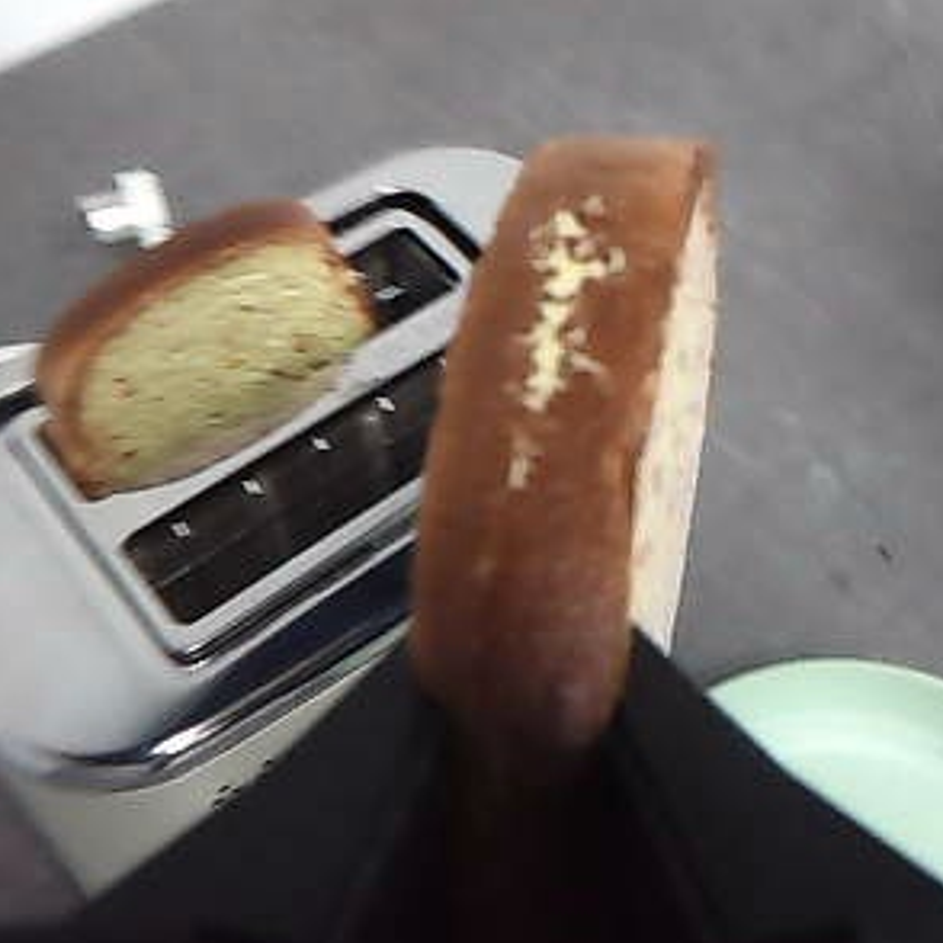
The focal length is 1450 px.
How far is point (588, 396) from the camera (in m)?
0.099
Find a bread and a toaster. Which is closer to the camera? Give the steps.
Bread: pixel (235, 319), depth ≈ 44.2 cm
Toaster: pixel (136, 646), depth ≈ 40.2 cm
Comparison: 40.2 < 44.2
Answer: toaster
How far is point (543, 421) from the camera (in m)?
0.099
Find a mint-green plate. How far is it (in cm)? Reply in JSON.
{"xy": [922, 758], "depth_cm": 54.9}
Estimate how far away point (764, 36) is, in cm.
83.7
